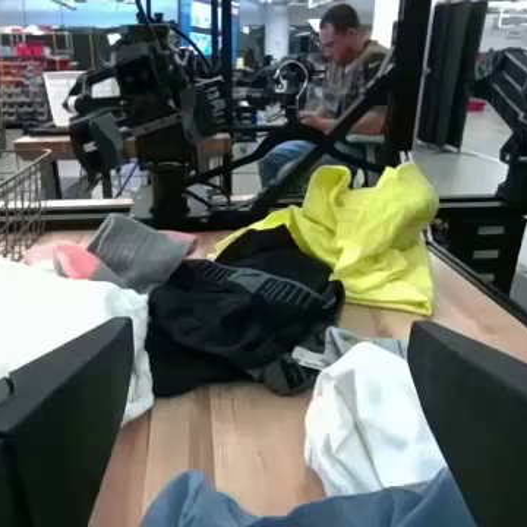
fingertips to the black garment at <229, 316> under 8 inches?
nope
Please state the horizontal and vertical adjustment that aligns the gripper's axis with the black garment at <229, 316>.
0.5 inches to the left, then 5.1 inches down
